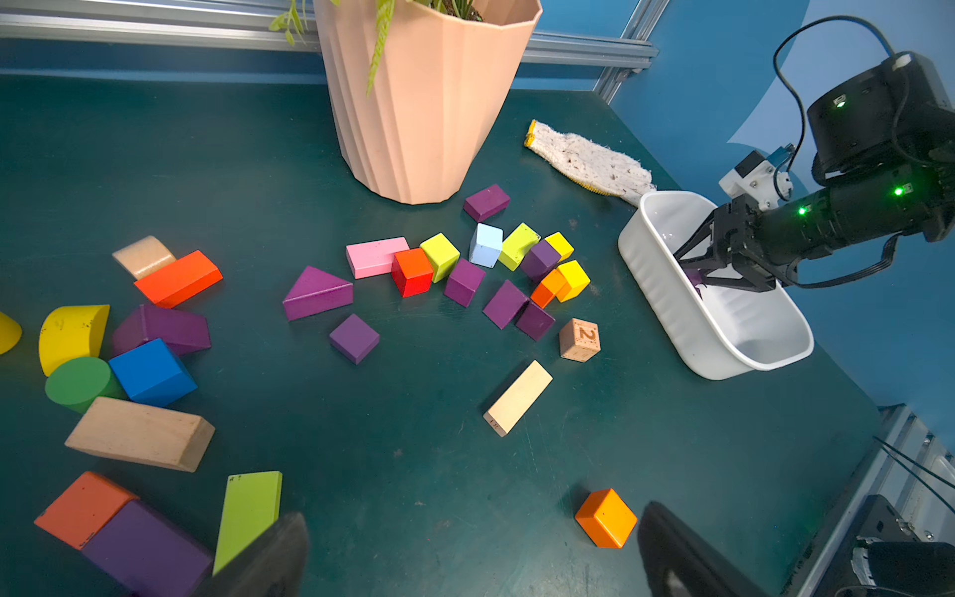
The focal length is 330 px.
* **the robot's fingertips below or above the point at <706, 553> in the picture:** above
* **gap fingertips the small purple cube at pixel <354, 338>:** 8.4 inches
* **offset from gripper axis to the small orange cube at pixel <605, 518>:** 4.2 inches to the right and 6.2 inches down
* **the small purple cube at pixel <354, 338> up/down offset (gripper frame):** 1.9 inches down
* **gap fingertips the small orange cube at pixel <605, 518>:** 8.6 inches
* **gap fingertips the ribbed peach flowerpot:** 11.6 inches
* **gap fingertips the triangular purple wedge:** 9.3 inches
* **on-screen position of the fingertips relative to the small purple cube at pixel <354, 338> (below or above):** below
